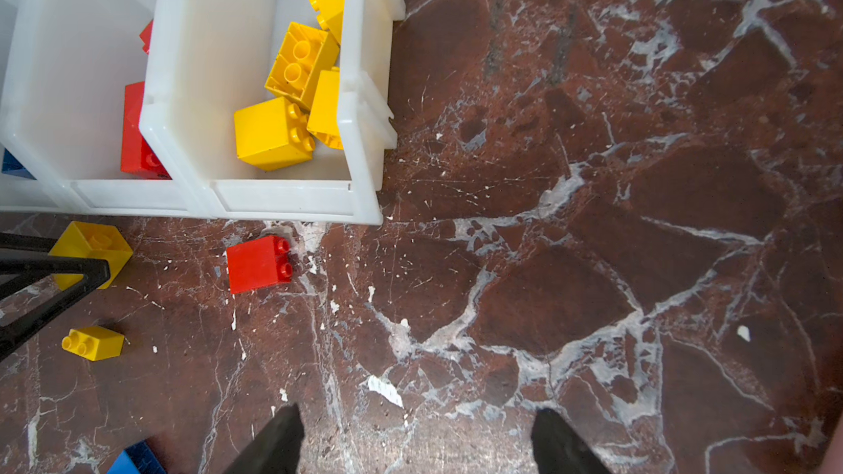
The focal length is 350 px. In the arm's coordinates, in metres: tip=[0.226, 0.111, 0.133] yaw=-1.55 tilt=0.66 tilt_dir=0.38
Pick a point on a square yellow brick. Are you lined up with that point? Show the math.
Square yellow brick: at (85, 239)
Spot straight below the gripper: (462, 342)
Offset right in the picture ≈ -0.281 m
Offset up in the picture ≈ 0.065 m
Picture right, in the arm's axes = (cos(yaw), sin(yaw)) = (cos(-1.55), sin(-1.55)) = (0.021, -1.000)
Picture up, in the arm's axes = (-sin(yaw), cos(yaw)) = (1.000, 0.021)
Move = offset right * picture right + offset up * picture up = -0.281 * (0.021, -1.000) + 0.065 * (1.000, 0.021) = (0.059, 0.282) m
New position = tip + move = (0.226, 0.111) + (0.059, 0.282) = (0.285, 0.393) m
Length of the move = sqrt(0.059^2 + 0.282^2) = 0.288 m
Lined up (within 0.02 m)? 0.288 >= 0.02, so no
